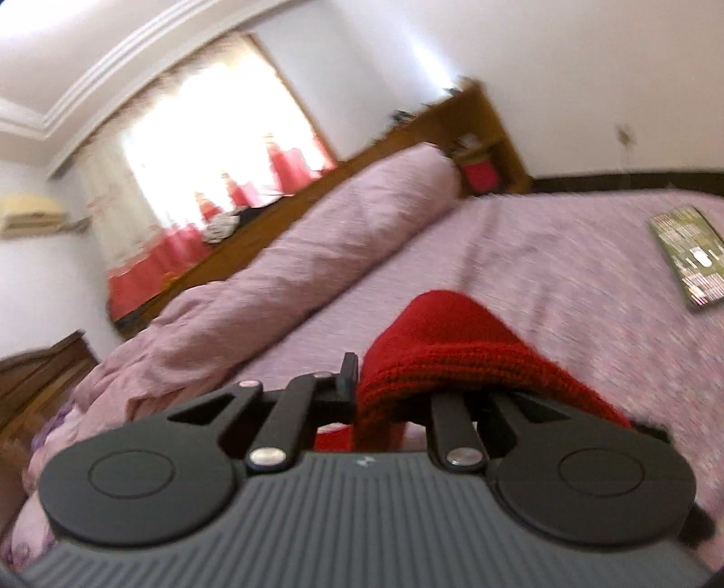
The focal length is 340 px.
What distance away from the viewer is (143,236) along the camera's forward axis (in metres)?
2.32

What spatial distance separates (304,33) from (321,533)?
10.459ft

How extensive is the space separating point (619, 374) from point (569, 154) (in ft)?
5.39

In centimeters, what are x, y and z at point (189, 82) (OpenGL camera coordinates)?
(-151.3, 168.0, -221.7)

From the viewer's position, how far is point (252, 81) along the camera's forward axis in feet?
7.72

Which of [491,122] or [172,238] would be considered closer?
[491,122]

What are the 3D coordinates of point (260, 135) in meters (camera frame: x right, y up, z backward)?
(-0.864, 1.161, -2.452)

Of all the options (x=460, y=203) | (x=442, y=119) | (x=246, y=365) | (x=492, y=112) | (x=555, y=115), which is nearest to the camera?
(x=246, y=365)

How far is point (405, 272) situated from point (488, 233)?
182mm

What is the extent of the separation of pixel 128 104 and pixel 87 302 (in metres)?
1.73

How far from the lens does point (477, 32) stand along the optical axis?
1360 mm

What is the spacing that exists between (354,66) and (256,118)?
94.6 cm

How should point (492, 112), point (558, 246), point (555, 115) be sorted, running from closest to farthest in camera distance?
point (558, 246) → point (555, 115) → point (492, 112)

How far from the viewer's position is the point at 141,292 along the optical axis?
7.415 feet

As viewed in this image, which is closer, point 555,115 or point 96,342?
point 555,115

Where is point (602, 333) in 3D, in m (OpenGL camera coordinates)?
(0.195, -0.045, -0.228)

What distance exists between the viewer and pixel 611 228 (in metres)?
0.32

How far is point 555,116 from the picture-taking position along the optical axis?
1340 mm

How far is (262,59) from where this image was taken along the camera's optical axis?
91.23 inches

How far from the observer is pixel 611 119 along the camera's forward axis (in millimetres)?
1050

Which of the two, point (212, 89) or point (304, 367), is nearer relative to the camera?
point (304, 367)

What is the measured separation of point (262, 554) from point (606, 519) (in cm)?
5.2

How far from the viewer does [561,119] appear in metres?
1.32
